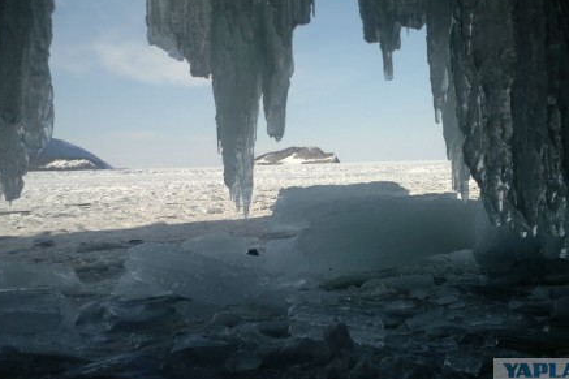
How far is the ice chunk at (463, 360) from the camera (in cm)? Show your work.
Edge pixels: (444, 355), (483, 364)
True span ≈ 17.6 cm
Span in the image = √((483 - 444)² + (364 - 355)²) = 40 px
Focal length ≈ 480 px
Depth = focal length × true span / span in the image = 480 × 17.6 / 40 = 211.2 cm
